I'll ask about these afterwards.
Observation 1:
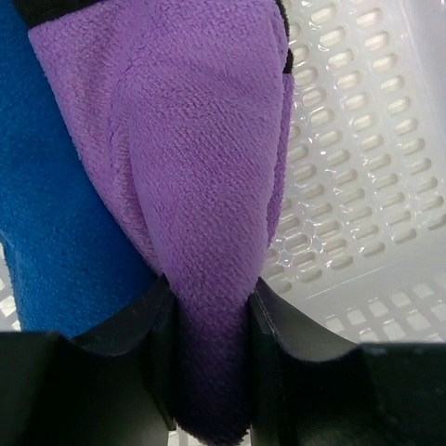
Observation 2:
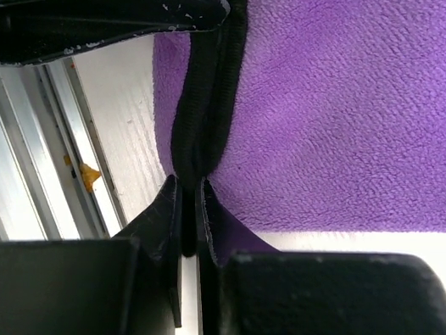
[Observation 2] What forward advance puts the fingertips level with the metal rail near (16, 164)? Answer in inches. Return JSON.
{"result_in": 0.7}

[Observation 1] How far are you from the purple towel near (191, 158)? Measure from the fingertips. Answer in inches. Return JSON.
{"result_in": 2.3}

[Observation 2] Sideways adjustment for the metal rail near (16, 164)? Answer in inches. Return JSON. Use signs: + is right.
{"right_in": -3.5}

